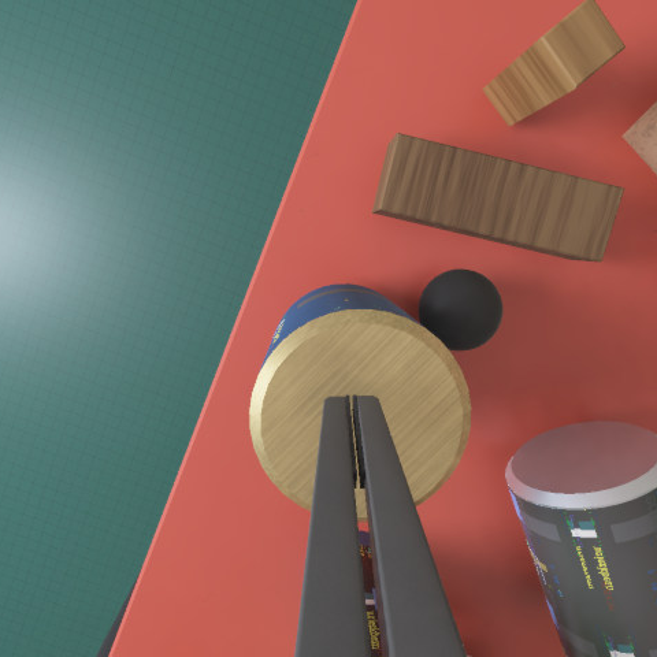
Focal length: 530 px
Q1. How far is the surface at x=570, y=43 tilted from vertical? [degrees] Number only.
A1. 90

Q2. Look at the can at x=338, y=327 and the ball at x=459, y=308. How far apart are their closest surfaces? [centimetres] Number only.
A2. 0.4

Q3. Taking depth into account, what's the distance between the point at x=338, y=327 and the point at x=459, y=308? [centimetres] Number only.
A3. 9.2

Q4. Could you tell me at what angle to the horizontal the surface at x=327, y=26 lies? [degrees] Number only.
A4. 0

